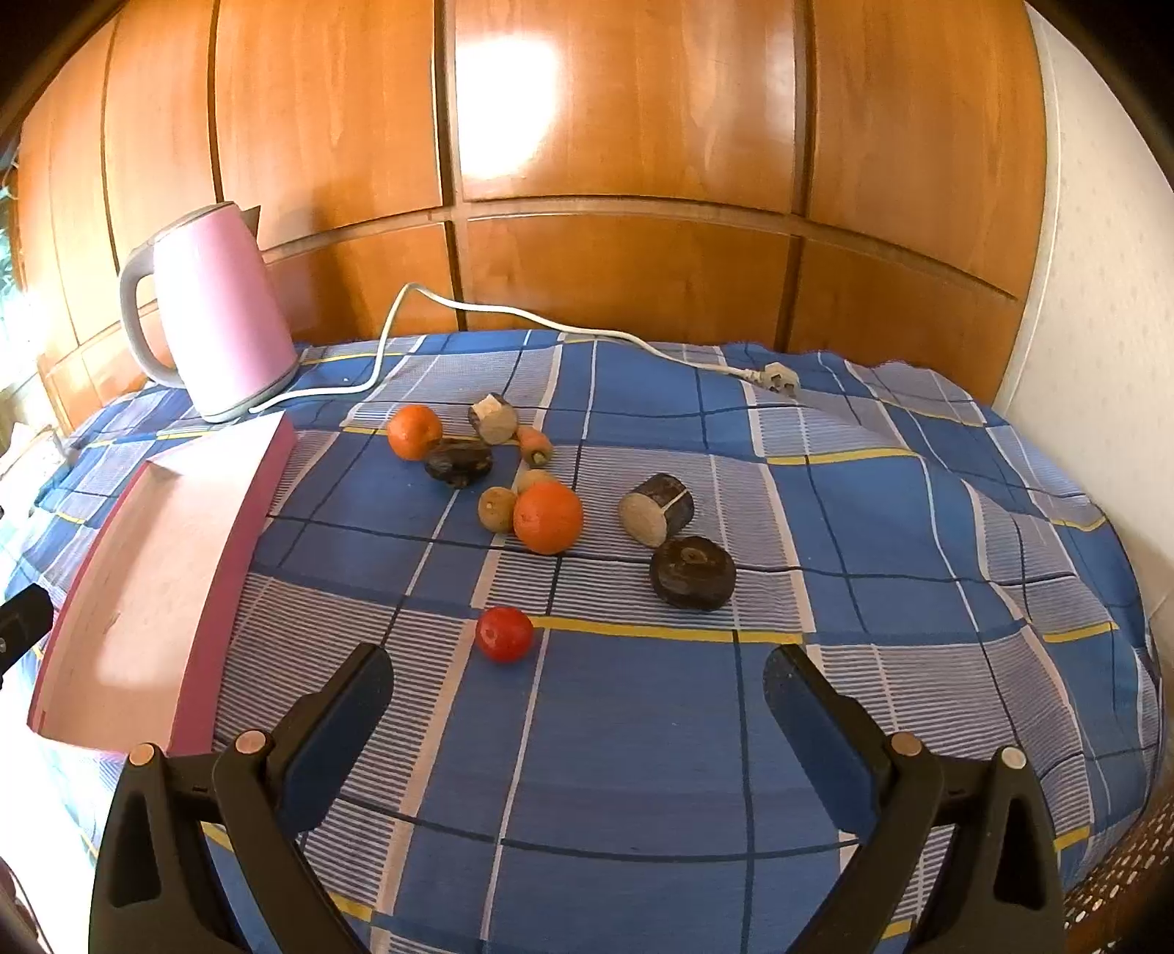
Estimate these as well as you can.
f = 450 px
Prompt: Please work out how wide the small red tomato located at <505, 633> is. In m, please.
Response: I'd say 0.026 m.

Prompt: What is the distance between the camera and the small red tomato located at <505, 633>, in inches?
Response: Roughly 7.5 in from the viewpoint.

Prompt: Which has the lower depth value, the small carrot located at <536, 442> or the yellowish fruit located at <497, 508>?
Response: The yellowish fruit, I think.

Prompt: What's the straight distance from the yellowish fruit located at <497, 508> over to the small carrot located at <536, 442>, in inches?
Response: approx 2.8 in

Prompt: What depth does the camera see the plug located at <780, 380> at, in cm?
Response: I'd say 37.4 cm.

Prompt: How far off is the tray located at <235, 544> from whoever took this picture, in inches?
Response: It's 8.5 in away.

